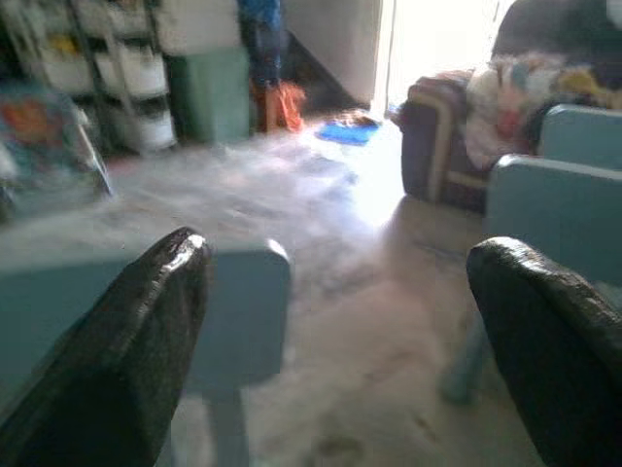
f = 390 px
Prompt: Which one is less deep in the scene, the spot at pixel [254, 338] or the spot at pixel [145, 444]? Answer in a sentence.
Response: Comparing the spot at pixel [254, 338] with the spot at pixel [145, 444], the nearer to the camera is the spot at pixel [145, 444].

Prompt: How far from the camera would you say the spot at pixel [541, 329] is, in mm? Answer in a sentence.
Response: The spot at pixel [541, 329] appears at a camera distance of 72 millimetres.

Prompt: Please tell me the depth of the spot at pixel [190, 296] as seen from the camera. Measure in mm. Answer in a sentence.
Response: The distance from the camera to the spot at pixel [190, 296] is 84 millimetres.

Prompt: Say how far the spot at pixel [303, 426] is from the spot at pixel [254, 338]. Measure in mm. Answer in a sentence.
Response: The vector from the spot at pixel [303, 426] to the spot at pixel [254, 338] has a length of 566 millimetres.

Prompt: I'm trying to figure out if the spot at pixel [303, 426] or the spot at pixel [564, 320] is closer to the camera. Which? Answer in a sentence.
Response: Looking at the spot at pixel [303, 426] and the spot at pixel [564, 320], what sits nearer the lens is the spot at pixel [564, 320].

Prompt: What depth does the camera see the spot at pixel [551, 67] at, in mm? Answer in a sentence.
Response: From where the picture was taken, the spot at pixel [551, 67] is about 1389 millimetres away.

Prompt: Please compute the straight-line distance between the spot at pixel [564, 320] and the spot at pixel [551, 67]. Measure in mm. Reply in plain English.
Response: Straight-line distance, the spot at pixel [564, 320] to the spot at pixel [551, 67]: 1655 millimetres.

